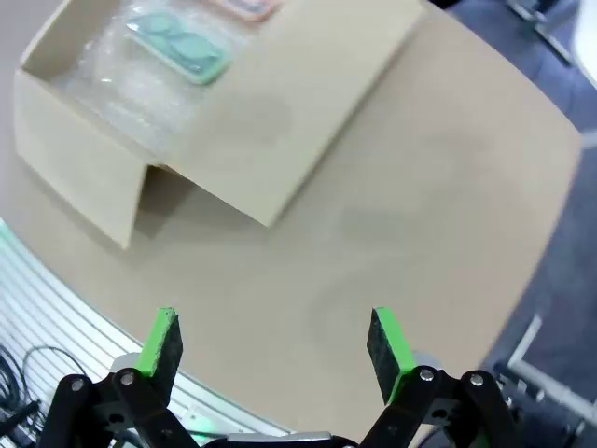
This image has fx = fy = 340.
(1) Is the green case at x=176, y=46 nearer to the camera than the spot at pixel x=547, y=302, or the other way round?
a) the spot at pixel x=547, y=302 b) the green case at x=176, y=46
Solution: b) the green case at x=176, y=46
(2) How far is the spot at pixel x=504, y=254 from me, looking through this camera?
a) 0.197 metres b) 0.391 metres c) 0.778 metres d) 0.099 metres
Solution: b) 0.391 metres
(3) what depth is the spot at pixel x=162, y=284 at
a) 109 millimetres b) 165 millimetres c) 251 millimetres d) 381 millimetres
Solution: d) 381 millimetres
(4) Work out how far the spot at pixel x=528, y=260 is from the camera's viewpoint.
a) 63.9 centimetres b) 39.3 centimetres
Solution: b) 39.3 centimetres
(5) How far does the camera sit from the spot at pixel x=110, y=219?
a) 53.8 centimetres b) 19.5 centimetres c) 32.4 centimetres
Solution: c) 32.4 centimetres
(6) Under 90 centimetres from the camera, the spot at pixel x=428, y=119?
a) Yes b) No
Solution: a) Yes
